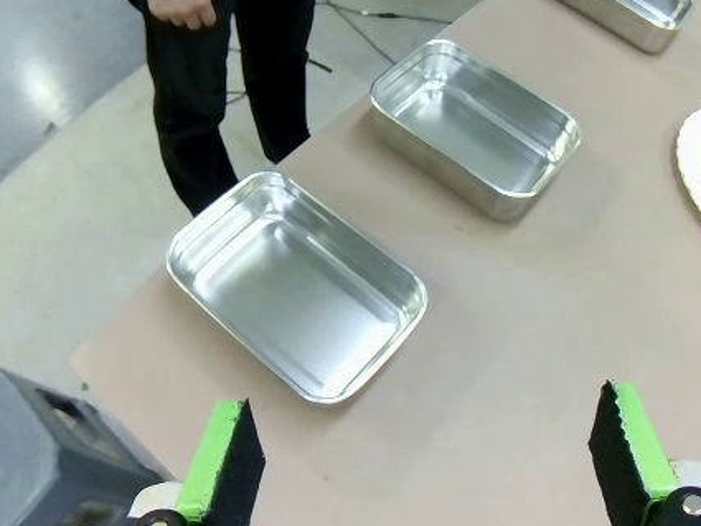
**Relative to the camera, is pixel (x=574, y=510) nearer than pixel (x=413, y=225)?
A. Yes
B. No**
A. Yes

**which one closer to camera, pixel (x=332, y=325) or pixel (x=503, y=160)?
A. pixel (x=503, y=160)
B. pixel (x=332, y=325)**
B. pixel (x=332, y=325)

**Range to pixel (x=376, y=215)?
A. 0.54 meters
B. 0.31 meters**
A. 0.54 meters

**Depth reading at pixel (x=459, y=266)?
A. 0.52 meters
B. 1.08 meters**
A. 0.52 meters

**In this image, is pixel (x=334, y=126) over 0.34 meters away from the camera?
A. No
B. Yes**
B. Yes

